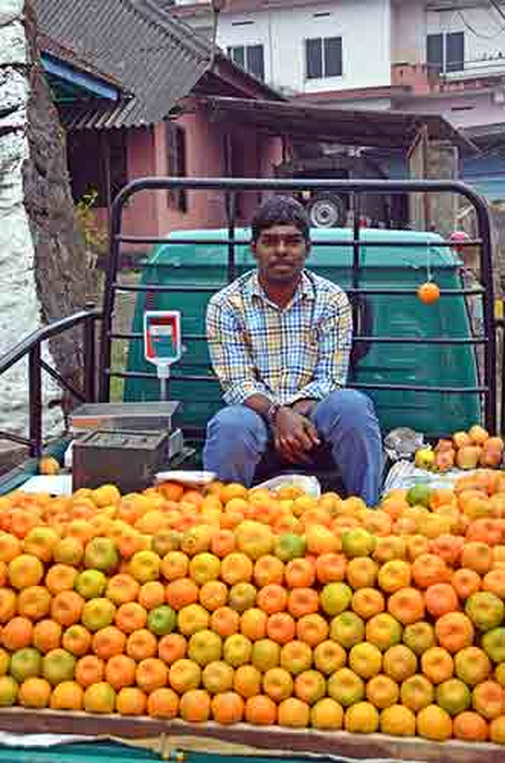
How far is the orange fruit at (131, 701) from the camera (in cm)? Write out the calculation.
Opposite edges: (116, 701), (146, 701)
Physical size ≈ 6.9 cm
Size in pixels = 146 − 116 = 30 px
Focal length ≈ 1010 px
Distance from the camera = focal length × physical size ÷ size in pixels = 1010 × 6.9 ÷ 30 = 232.3 cm
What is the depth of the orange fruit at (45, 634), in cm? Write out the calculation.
Opposite edges: (46, 619), (46, 652)
Physical size ≈ 7.7 cm
Size in pixels = 652 − 619 = 33 px
Distance from the camera = focal length × physical size ÷ size in pixels = 1010 × 7.7 ÷ 33 = 235.7 cm
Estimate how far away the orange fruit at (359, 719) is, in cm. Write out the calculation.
Opposite edges: (344, 717), (379, 717)
Physical size ≈ 7.5 cm
Size in pixels = 379 − 344 = 35 px
Distance from the camera = focal length × physical size ÷ size in pixels = 1010 × 7.5 ÷ 35 = 216.4 cm
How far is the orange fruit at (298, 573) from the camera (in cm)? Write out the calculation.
Opposite edges: (284, 573), (316, 573)
Physical size ≈ 7.4 cm
Size in pixels = 316 − 284 = 32 px
Distance from the camera = focal length × physical size ÷ size in pixels = 1010 × 7.4 ÷ 32 = 233.6 cm
